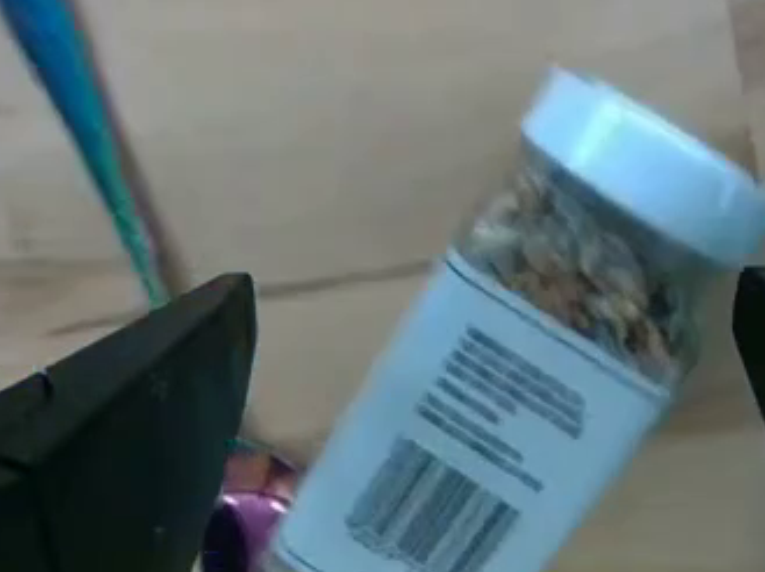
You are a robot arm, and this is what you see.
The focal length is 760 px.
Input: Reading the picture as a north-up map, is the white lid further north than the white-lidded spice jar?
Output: yes
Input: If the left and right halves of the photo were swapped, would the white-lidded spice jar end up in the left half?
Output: yes
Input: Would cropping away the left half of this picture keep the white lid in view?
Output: yes
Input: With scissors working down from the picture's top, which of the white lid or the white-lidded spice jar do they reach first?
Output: the white lid
